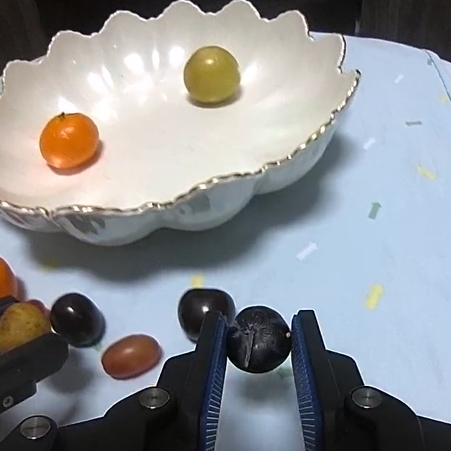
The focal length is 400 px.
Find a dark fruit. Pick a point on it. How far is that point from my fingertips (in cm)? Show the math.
Where the fingertips would meet: at (261, 324), depth ≈ 12.9 cm
Dark fruit: at (258, 336), depth ≈ 12.0 cm
Ahead = object depth − fingertip depth = 12.0 − 12.9 = -0.9 cm
Right of the fingertips ≈ -0.1 cm
Down from the fingertips ≈ 0.1 cm
Straight-line distance = √(ahead² + right² + down²) = √((-0.9)² + (-0.1)² + 0.1²) = 0.9 cm
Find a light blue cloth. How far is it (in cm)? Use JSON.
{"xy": [415, 243], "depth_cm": 22.0}
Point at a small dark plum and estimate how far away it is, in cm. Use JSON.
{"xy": [75, 316], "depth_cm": 17.6}
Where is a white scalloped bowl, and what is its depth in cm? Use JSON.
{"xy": [175, 162], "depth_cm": 27.0}
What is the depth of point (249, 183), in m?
0.18
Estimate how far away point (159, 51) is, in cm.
35.0
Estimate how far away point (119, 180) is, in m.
0.26
